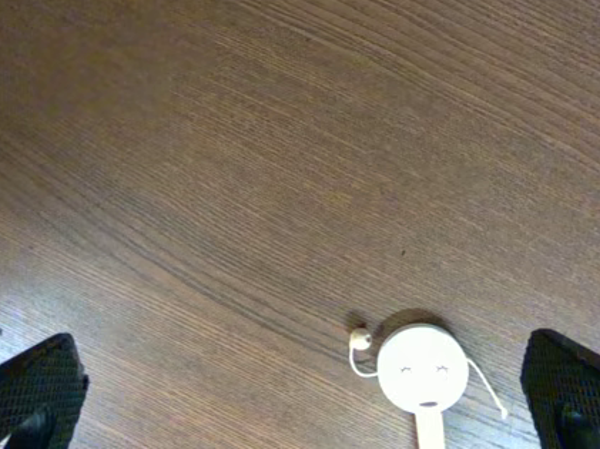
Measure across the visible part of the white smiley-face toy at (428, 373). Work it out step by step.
True size ≈ 5.0 cm
Edges: (393, 404), (460, 346)
Apparent size = √((460 - 393)² + (404 - 346)²) = 89 px
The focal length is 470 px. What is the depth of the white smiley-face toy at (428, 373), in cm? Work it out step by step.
Distance = focal length × true size / apparent size = 470 × 5.0 / 89 = 26.4 cm
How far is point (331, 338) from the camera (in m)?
0.272
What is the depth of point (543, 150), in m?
0.256
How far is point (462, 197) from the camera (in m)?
0.261
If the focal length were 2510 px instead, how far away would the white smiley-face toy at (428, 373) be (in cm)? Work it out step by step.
Distance = focal length × true size / apparent size = 2510 × 5.0 / 89 = 141.0 cm
